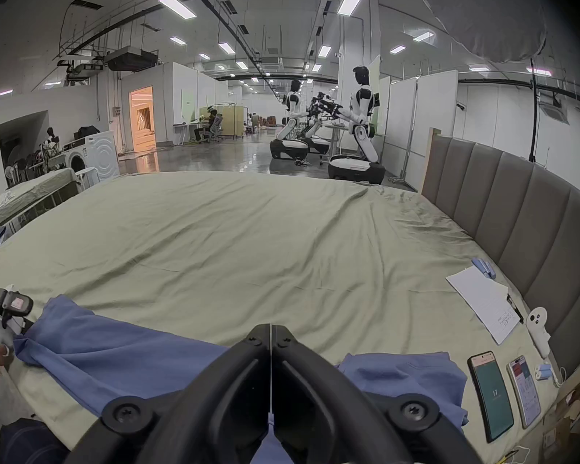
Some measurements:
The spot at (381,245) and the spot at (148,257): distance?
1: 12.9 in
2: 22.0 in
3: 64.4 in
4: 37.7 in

2: 22.0 in

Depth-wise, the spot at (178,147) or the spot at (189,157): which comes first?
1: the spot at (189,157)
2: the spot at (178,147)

1: the spot at (189,157)

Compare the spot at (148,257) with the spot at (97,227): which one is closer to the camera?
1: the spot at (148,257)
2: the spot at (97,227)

1: the spot at (148,257)

